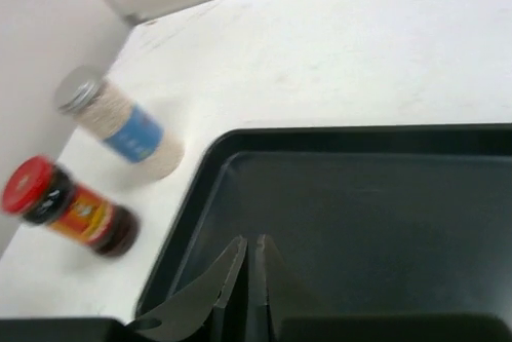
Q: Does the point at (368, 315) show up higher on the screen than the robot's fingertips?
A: Nope.
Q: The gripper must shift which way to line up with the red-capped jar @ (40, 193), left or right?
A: Left.
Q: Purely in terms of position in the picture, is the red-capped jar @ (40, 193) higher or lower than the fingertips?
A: Higher.
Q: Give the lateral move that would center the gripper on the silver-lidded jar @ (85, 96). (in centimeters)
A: Left 17.5 cm.
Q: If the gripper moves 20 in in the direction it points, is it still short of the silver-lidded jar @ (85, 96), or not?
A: Nope.
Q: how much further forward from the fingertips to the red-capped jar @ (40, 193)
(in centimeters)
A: ~16.7 cm.
